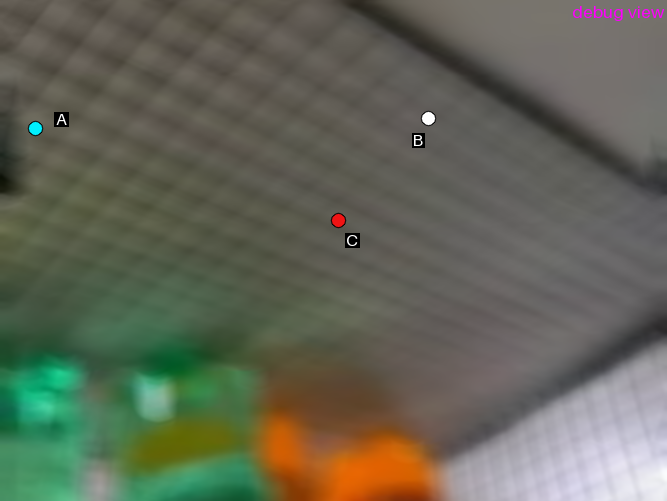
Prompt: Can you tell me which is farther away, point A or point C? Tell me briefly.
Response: The farther one is point C.

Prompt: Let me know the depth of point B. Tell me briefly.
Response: Somewhere near 28.2 cm.

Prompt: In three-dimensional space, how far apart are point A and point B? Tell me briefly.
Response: About 11.4 cm.

